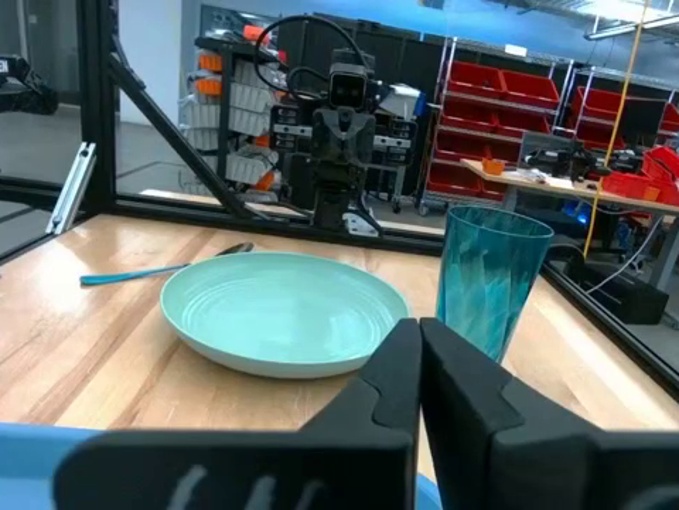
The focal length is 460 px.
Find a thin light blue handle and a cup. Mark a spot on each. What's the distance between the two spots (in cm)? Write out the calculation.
Thin light blue handle: pixel (94, 278), depth ≈ 49.2 cm
Cup: pixel (497, 240), depth ≈ 34.3 cm
Difference in the image plane ≈ 39.7 cm
Depth difference = 49.2 - 34.3 = 14.9 cm
Distance = √(difference in the image plane² + depth difference²) = √(39.7² + 14.9²) = 42.4 cm
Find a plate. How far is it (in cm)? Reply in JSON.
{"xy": [286, 316], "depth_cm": 48.5}
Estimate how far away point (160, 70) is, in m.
4.538
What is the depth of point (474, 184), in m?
3.835
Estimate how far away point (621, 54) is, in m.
4.532
